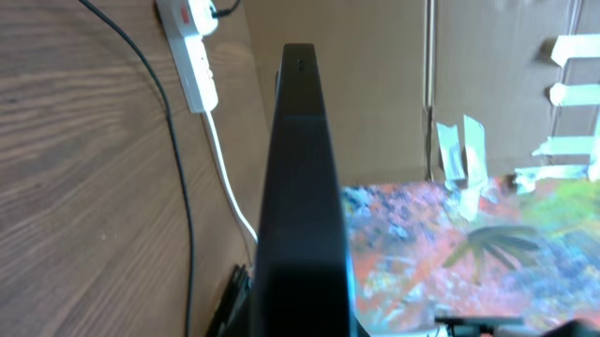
Checking the surface at column 515, row 312 against the surface at column 161, row 285, the one with less depth is the surface at column 161, row 285.
Checking the surface at column 263, row 147 against the surface at column 510, row 293, the one with less depth is the surface at column 263, row 147.
Checking the surface at column 240, row 57 against the surface at column 200, row 49, the one with less depth is the surface at column 200, row 49.
The surface at column 375, row 220 lies at roughly ninety-eight centimetres from the camera.
The vector from the surface at column 240, row 57 to the surface at column 510, row 293 has a length of one hundred fifteen centimetres.
